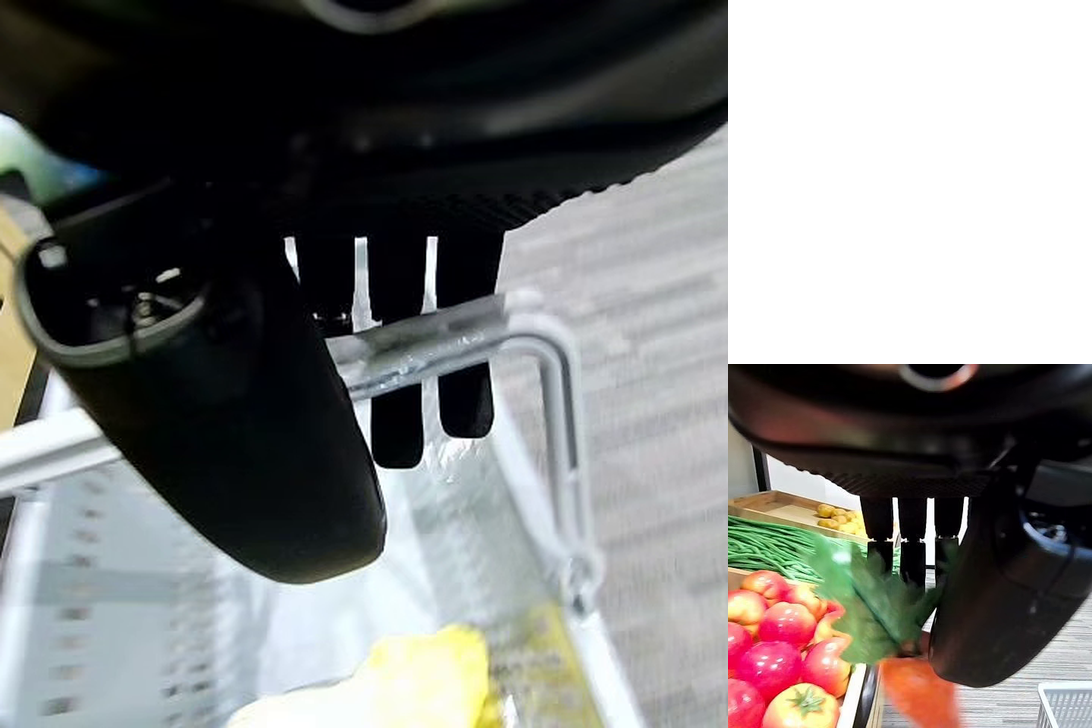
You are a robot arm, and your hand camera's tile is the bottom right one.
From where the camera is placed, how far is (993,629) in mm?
64

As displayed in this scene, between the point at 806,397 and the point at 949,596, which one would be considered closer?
the point at 806,397

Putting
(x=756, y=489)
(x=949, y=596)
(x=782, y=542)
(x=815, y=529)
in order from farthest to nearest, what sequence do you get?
(x=756, y=489) > (x=815, y=529) > (x=782, y=542) > (x=949, y=596)

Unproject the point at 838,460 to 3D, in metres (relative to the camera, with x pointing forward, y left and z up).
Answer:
(0.058, 0.017, 0.021)

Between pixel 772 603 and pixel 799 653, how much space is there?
0.447ft

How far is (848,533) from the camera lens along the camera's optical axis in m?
0.836

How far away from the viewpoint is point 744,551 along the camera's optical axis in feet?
1.737

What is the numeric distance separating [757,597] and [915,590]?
0.382 m

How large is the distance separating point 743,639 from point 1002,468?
0.376 m

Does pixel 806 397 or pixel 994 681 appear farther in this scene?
pixel 994 681

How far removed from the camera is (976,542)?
62 mm

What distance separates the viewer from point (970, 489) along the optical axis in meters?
0.071

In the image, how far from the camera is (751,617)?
35.4 centimetres

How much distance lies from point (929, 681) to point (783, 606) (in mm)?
336

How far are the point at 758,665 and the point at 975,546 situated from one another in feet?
1.031

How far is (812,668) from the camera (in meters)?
0.283

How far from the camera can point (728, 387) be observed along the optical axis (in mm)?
48

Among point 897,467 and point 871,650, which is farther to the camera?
point 871,650

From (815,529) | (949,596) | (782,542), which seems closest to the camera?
(949,596)

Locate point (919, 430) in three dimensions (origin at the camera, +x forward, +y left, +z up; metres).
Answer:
(0.048, -0.002, 0.024)

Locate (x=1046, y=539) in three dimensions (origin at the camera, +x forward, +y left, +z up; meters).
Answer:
(0.050, -0.031, 0.002)

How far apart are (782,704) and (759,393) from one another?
0.911 ft

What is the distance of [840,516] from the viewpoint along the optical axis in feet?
3.131
